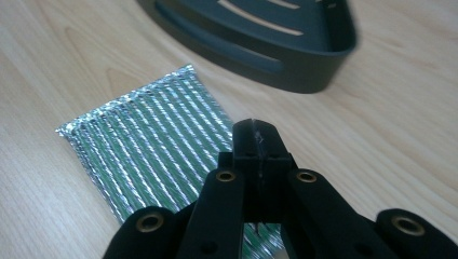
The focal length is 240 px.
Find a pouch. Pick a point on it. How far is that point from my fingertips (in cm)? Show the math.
Where the fingertips would meet: pixel (247, 143), depth ≈ 11.2 cm
Pouch: pixel (157, 146), depth ≈ 15.0 cm
Forward = object depth - fingertip depth = 15.0 - 11.2 = 3.8 cm
Right of the fingertips ≈ -5.4 cm
Down from the fingertips ≈ 0.4 cm
Distance = √(forward² + right² + down²) = √(3.8² + (-5.4)² + 0.4²) = 6.6 cm
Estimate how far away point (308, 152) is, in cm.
16.1
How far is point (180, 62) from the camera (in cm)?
18.6
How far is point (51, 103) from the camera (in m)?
0.16
